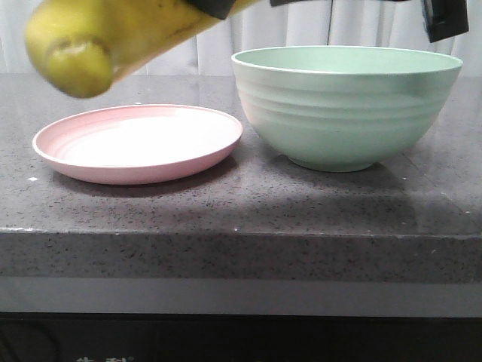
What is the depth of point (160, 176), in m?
0.293
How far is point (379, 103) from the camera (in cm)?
26.2
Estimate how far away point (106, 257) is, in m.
0.261
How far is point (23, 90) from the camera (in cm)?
86.0
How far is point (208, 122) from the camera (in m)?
0.441
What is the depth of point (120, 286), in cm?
29.4
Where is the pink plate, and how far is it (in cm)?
(88, 145), 40.0 cm
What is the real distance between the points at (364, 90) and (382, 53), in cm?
18.4
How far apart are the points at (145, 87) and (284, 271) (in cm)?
70.1
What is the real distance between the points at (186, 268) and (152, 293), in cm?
5.4
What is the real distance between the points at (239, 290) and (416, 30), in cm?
73.9
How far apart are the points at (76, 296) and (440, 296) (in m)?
0.291
